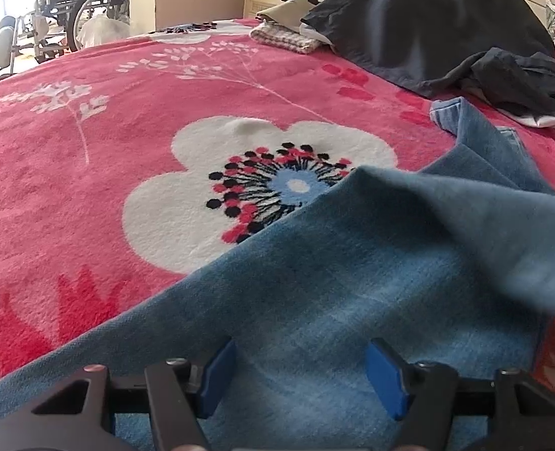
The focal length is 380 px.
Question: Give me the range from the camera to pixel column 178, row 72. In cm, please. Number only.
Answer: 41.6

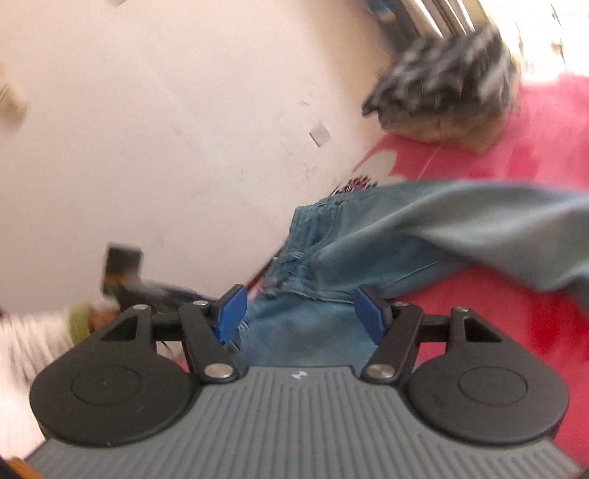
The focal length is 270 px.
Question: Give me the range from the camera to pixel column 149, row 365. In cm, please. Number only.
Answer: 5.8

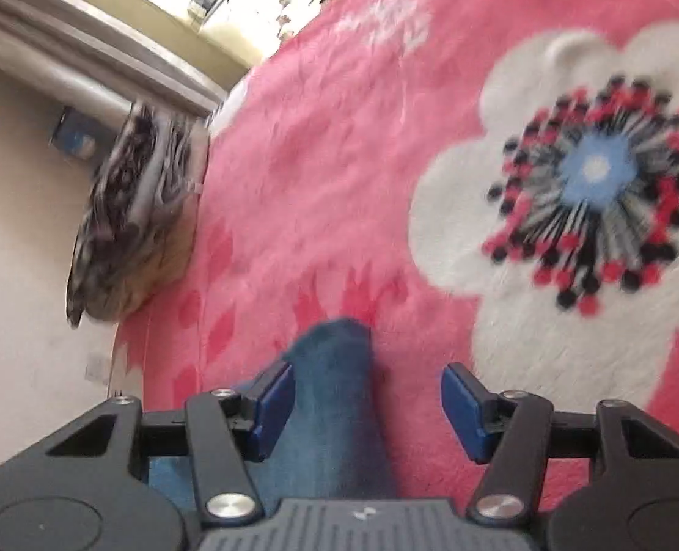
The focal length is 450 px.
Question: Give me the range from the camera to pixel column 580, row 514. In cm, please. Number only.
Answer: 5.1

